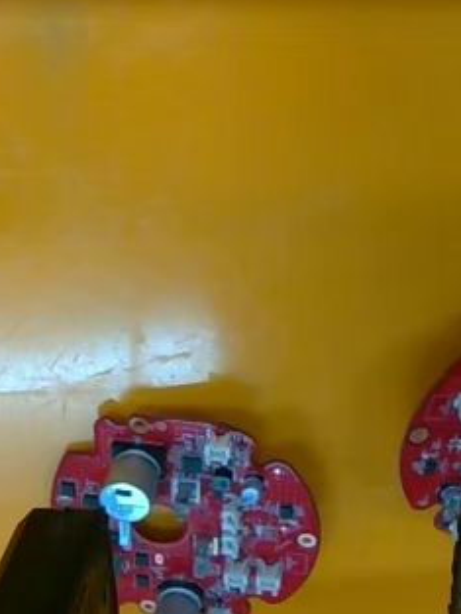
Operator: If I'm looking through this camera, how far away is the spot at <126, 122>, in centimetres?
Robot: 20.6 cm
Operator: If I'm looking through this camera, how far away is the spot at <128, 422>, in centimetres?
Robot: 26.1 cm
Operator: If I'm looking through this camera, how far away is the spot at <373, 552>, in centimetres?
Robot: 29.9 cm
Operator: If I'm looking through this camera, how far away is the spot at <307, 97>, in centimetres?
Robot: 20.1 cm
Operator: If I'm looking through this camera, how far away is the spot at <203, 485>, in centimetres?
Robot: 26.7 cm
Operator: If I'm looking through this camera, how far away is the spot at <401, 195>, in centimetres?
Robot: 21.8 cm
